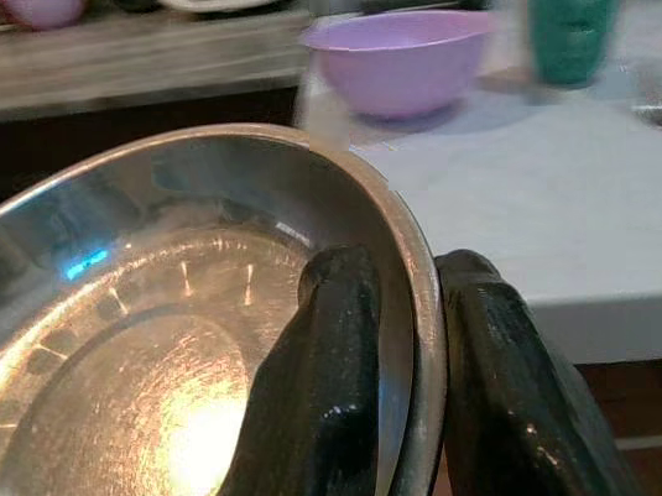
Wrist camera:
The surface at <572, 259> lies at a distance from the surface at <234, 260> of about 16.1 cm.
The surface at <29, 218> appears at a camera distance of 17.3 cm.
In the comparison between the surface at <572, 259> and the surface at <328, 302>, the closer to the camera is the surface at <328, 302>.
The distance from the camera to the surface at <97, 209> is 17.9 cm.
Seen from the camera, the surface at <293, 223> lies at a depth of 15.9 cm.
